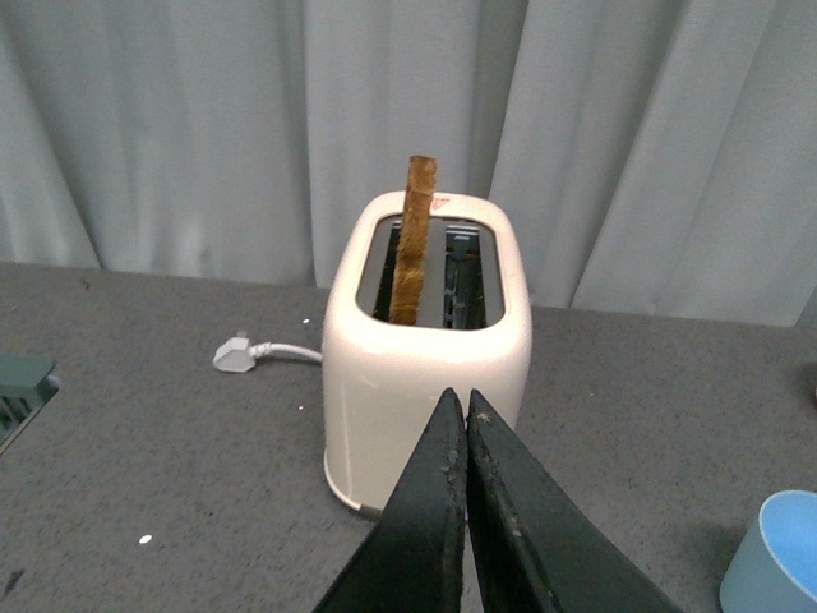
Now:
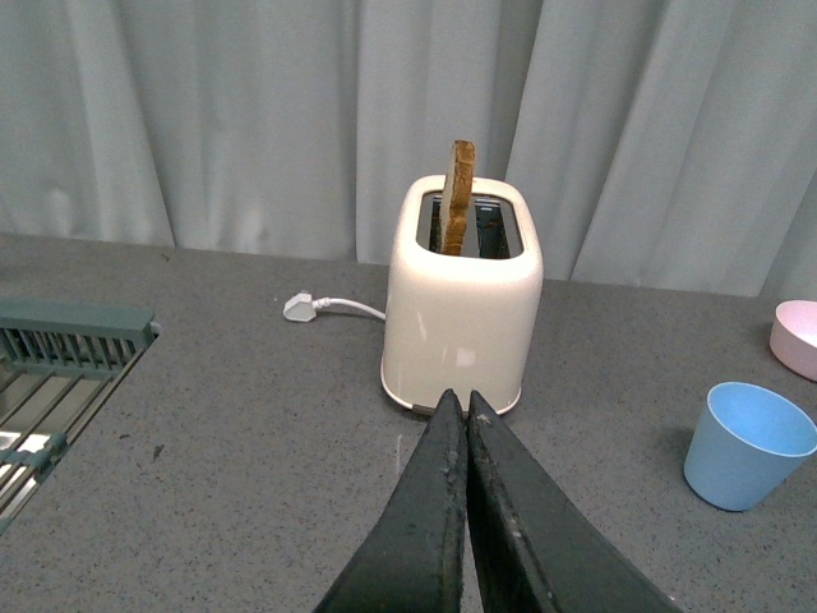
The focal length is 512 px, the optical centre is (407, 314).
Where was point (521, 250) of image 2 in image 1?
[501, 312]
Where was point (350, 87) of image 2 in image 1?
[296, 76]
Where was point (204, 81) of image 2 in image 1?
[115, 69]
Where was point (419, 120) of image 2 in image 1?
[382, 118]
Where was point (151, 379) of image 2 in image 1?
[31, 461]
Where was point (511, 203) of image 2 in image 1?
[493, 232]
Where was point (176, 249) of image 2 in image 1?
[101, 273]
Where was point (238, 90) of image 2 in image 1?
[156, 80]
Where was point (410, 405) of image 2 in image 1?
[357, 505]
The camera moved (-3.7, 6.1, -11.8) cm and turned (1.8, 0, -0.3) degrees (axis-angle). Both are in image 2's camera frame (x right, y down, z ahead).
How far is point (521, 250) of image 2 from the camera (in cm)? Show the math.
Match in image 1: (501, 312)
Lens distortion: small
With the camera's turn undone = (501, 312) rotated by (-1.8, 0, 0.3) degrees = (501, 329)
Shift in y = 329 - 250 = 79 px
Pixels from centre = 329 - 314 = 15 px
Depth = (focal length * move down - pixels from centre * move ahead) / shift = (512 * 6.1 - 15 * (-11.8)) / 79 = (3123.2 - (-177)) / 79 = 3300.2 / 79 = 41.8 cm
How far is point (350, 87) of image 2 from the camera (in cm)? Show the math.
Match in image 1: (296, 76)
Lens distortion: small
With the camera's turn undone = (296, 76) rotated by (-1.8, 0, 0.3) degrees = (299, 95)
Shift in x = 299 - 350 = -51 px
Pixels from centre = 299 - 407 = -108 px
Depth = (focal length * move right - pixels from centre * move ahead) / shift = (512 * (-3.7) - (-108) * (-11.8)) / (-51) = (-1894.4 - 1274.4) / (-51) = -3168.8 / (-51) = 62.1 cm
